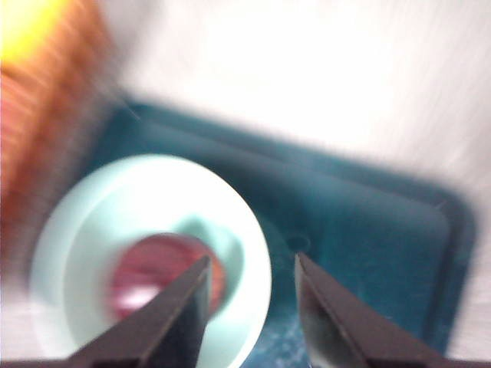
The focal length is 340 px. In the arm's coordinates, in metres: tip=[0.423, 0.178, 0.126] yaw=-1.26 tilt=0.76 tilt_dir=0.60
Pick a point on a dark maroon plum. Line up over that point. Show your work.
Dark maroon plum: at (149, 276)
Where the gripper would land: (291, 283)
Error right in the image: about -0.075 m
Error up in the image: about 0.002 m
Image right, in the arm's axes = (cos(yaw), sin(yaw)) = (cos(-1.26), sin(-1.26)) = (0.306, -0.952)
Image up, in the arm's axes = (-sin(yaw), cos(yaw)) = (0.952, 0.306)
Move = error right * image right + error up * image up = -0.075 * (0.306, -0.952) + 0.002 * (0.952, 0.306) = (-0.021, 0.072) m
New position = tip + move = (0.423, 0.178) + (-0.021, 0.072) = (0.402, 0.250) m
Length of the move = sqrt((-0.021)^2 + 0.072^2) = 0.075 m
Lined up already (within 0.02 m)? 0.075 >= 0.02, so no
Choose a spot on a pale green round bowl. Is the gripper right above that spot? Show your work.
Pale green round bowl: at (100, 231)
Where the gripper would land: (291, 283)
Error right in the image: about -0.108 m
Error up in the image: about 0.029 m
Image right, in the arm's axes = (cos(yaw), sin(yaw)) = (cos(-1.26), sin(-1.26)) = (0.306, -0.952)
Image up, in the arm's axes = (-sin(yaw), cos(yaw)) = (0.952, 0.306)
Move = error right * image right + error up * image up = -0.108 * (0.306, -0.952) + 0.029 * (0.952, 0.306) = (-0.005, 0.112) m
New position = tip + move = (0.423, 0.178) + (-0.005, 0.112) = (0.418, 0.290) m
Length of the move = sqrt((-0.005)^2 + 0.112^2) = 0.112 m
Lined up (within 0.02 m)? 0.112 >= 0.02, so no
